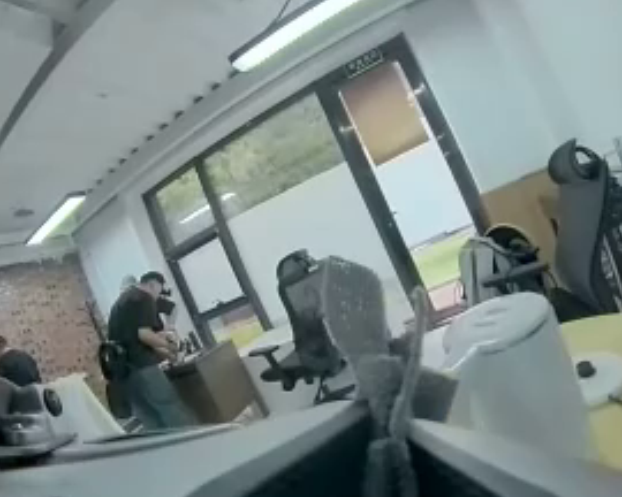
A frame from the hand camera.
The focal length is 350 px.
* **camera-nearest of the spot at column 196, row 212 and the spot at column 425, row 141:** the spot at column 425, row 141
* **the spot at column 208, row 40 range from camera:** 2.38 metres
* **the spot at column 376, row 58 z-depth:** 2.76 metres
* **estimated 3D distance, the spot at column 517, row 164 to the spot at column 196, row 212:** 3.28 metres
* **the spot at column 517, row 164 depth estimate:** 2.27 metres
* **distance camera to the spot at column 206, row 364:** 2.59 metres
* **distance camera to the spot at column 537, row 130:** 2.07 metres
